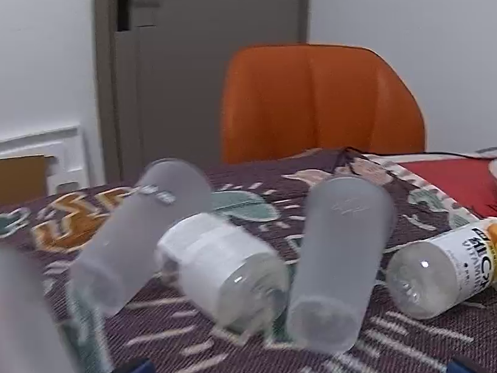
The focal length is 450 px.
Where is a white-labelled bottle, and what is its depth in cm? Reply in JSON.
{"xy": [221, 272], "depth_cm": 30.9}
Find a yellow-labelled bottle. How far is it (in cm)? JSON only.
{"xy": [458, 266], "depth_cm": 33.7}
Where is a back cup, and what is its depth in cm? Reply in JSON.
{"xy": [136, 236], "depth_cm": 35.1}
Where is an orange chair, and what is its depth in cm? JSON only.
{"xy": [319, 102], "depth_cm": 92.5}
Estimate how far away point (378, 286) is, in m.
0.397
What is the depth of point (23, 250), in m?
0.410
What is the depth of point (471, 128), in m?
1.128
